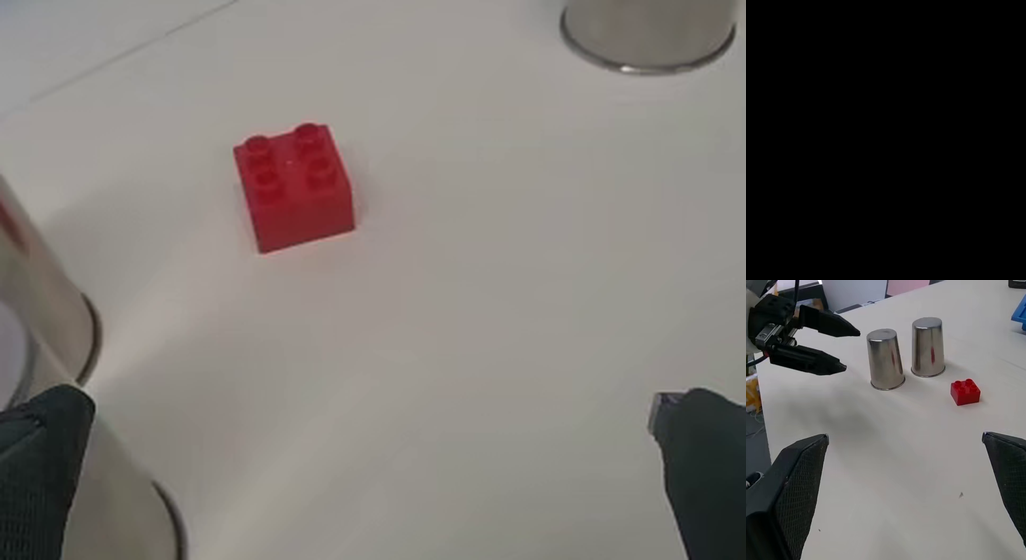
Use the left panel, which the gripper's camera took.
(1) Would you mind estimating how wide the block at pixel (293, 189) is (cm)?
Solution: 3.0 centimetres.
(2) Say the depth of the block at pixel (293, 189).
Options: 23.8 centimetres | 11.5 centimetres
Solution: 23.8 centimetres
